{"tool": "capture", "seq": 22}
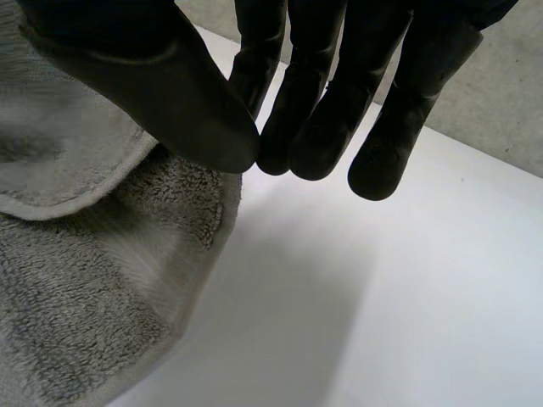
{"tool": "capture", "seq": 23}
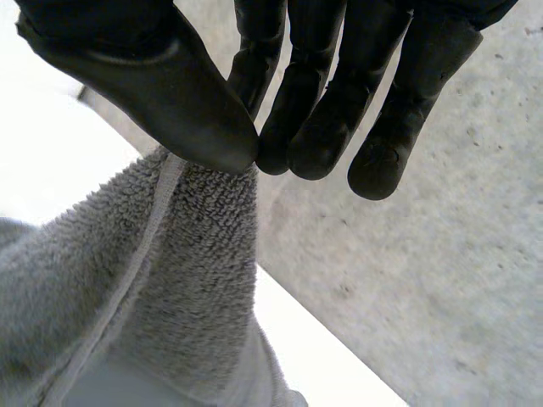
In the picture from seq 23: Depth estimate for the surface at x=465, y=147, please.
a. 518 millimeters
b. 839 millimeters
a
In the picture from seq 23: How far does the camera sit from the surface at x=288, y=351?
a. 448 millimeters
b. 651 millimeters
a
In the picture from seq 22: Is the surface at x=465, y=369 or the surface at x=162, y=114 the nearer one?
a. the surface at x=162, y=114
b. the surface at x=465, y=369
a
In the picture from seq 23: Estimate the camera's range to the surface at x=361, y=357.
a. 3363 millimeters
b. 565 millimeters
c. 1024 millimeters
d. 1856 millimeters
b
